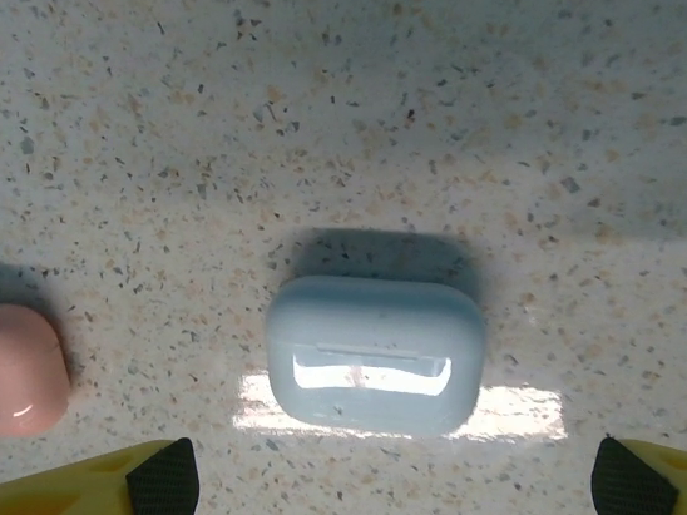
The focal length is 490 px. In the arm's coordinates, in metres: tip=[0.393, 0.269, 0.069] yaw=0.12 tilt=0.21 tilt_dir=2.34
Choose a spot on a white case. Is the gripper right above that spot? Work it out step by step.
White case: at (375, 356)
Going straight down, the gripper lands at: (409, 378)
Gap right in the picture ≈ -0.009 m
Gap up in the picture ≈ 0.005 m
Picture right, in the arm's axes = (cos(yaw), sin(yaw)) = (cos(0.12), sin(0.12)) = (0.993, 0.120)
Picture up, in the arm's axes = (-sin(yaw), cos(yaw)) = (-0.120, 0.993)
Move = gap right × picture right + gap up × picture up = -0.009 × (0.993, 0.120) + 0.005 × (-0.120, 0.993) = (-0.010, 0.004) m
Target = tip + move = (0.393, 0.269) + (-0.010, 0.004) = (0.383, 0.273) m
Distance to move = √((-0.010)² + 0.004²) = 0.011 m
Lined up (within 0.02 m)? 0.011 < 0.02, so yes
